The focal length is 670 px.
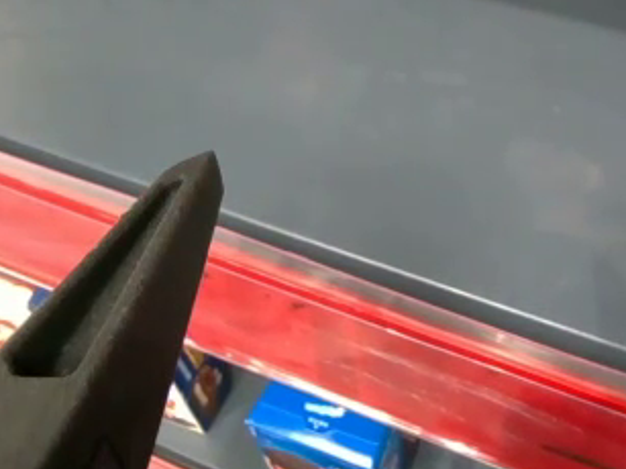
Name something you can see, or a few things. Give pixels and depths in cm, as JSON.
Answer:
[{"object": "shelf", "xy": [600, 96], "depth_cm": 21.2}]

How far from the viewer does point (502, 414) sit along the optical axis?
0.178 meters

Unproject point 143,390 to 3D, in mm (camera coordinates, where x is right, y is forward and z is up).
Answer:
(-21, 93, -20)

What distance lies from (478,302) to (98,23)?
7.00 inches

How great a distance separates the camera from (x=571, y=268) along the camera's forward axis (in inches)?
6.97

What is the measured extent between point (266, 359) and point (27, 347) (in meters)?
0.131

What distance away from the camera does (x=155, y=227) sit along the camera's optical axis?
0.102 meters

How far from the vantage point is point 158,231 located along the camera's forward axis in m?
0.100

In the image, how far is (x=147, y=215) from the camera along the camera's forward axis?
0.105 metres

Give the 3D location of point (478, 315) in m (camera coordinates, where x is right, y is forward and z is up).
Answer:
(0.044, 0.174, -0.021)

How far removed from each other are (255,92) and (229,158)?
0.030 meters

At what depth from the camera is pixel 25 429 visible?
0.246 feet

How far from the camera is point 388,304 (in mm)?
179

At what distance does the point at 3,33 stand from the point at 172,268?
19.9cm

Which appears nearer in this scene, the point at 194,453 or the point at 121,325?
the point at 121,325

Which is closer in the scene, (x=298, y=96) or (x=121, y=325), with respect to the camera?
(x=121, y=325)

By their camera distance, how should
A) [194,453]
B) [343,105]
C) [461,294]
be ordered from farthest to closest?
[194,453] > [343,105] > [461,294]

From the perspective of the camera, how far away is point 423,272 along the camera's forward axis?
0.597 feet
